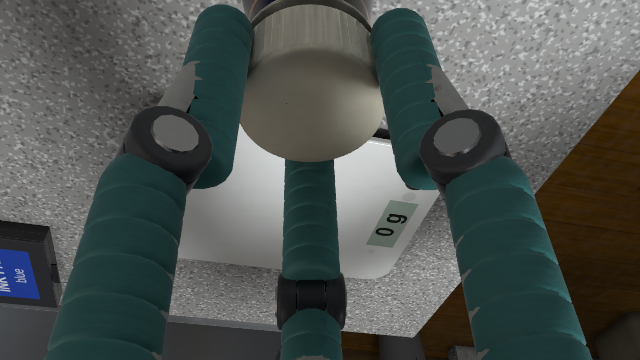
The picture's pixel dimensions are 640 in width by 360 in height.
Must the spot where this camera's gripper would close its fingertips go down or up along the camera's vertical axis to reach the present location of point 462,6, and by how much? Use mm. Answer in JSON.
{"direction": "up", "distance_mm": 81}

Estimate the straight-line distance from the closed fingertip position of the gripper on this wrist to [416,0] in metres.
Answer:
0.20

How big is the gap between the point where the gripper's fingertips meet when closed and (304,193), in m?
0.02

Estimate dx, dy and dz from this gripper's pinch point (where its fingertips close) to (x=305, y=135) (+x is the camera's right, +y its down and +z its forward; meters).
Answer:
(-0.002, 0.009, 0.002)

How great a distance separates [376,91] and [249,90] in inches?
1.16

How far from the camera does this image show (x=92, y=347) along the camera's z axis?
0.06 meters

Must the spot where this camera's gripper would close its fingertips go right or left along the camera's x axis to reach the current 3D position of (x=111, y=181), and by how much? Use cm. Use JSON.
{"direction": "left", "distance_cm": 2.9}

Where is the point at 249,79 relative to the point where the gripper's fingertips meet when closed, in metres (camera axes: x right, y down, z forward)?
(-0.014, -0.003, -0.011)

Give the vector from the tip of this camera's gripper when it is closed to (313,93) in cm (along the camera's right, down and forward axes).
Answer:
(0.1, 0.0, -0.7)

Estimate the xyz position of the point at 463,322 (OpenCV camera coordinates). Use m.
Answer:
(0.700, 0.695, 2.546)

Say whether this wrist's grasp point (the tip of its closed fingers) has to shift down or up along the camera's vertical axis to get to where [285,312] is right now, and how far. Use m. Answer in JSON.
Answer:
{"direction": "down", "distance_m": 0.050}

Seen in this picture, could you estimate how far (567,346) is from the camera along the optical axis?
63mm

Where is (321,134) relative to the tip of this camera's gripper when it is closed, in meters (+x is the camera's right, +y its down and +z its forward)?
(0.002, 0.008, 0.002)

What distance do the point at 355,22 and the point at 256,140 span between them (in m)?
0.04

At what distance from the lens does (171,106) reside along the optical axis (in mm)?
94

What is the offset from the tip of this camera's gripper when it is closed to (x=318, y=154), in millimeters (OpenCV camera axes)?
(2, 13, 8)

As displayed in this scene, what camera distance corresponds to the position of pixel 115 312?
0.06 m

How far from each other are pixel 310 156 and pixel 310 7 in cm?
3.7

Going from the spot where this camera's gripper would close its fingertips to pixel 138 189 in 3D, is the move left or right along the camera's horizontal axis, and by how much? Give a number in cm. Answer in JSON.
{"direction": "left", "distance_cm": 2.5}

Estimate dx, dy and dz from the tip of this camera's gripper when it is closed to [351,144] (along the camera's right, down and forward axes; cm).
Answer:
(1.0, 1.1, 0.5)
